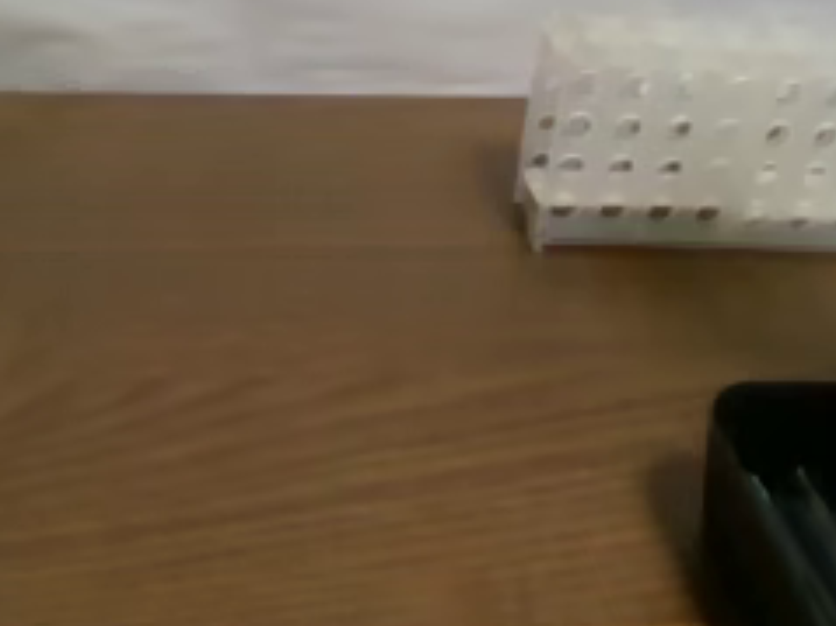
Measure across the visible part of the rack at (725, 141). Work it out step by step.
Actual span ≈ 9.4 cm
Edge pixels: (738, 245), (744, 35)
Span in the image = √((744 − 738)² + (245 − 35)²) = 210 px
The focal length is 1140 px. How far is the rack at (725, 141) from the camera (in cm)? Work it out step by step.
Depth = focal length × actual span / span in the image = 1140 × 9.4 / 210 = 51.0 cm
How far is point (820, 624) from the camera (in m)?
0.282
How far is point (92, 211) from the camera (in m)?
0.511
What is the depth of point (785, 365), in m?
0.443
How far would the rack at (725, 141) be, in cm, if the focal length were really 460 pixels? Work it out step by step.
Depth = focal length × actual span / span in the image = 460 × 9.4 / 210 = 20.6 cm
